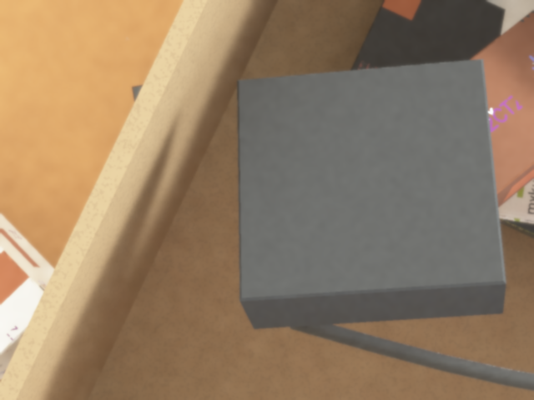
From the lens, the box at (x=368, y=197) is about 39 centimetres away.
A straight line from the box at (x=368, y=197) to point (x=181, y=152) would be 12 centimetres long.
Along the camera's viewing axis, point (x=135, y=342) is 58 centimetres out.
